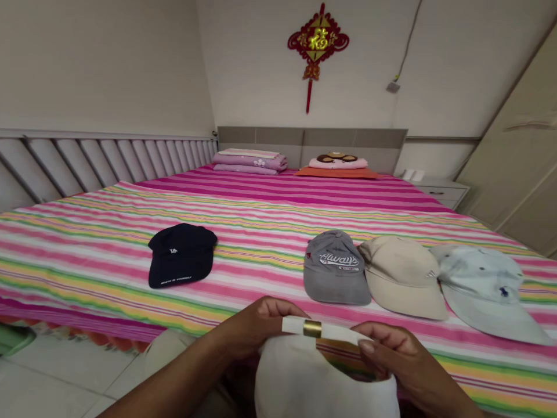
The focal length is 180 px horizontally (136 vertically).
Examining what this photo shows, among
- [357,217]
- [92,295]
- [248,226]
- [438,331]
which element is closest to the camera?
[438,331]

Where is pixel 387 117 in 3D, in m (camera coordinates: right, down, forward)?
(1.059, -1.169, 1.775)

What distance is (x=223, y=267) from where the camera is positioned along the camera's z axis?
1.653 feet

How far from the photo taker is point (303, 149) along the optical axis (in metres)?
2.050

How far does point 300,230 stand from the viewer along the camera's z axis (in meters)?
0.695

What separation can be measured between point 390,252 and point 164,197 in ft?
3.603

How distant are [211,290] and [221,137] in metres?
2.270

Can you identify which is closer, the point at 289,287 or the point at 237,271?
the point at 289,287

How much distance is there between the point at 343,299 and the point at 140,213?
91.0 cm

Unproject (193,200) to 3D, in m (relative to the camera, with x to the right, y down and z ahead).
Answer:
(-0.450, -0.056, 0.976)

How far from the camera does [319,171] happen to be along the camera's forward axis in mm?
1675

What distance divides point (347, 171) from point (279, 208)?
3.435 ft

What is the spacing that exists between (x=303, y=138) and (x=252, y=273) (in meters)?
1.967

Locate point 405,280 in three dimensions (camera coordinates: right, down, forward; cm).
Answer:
(29.3, 21.8, 41.3)

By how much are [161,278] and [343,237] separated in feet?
1.597

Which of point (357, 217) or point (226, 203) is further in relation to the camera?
point (226, 203)

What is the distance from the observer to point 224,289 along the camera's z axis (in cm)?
43.6

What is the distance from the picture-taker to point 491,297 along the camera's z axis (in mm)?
374

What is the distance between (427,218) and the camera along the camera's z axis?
834 millimetres

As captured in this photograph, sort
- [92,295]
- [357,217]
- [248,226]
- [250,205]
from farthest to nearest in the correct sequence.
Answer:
1. [250,205]
2. [357,217]
3. [248,226]
4. [92,295]

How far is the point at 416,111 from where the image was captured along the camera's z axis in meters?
1.690

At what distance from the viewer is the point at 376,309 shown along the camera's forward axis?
382mm

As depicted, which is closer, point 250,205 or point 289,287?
point 289,287
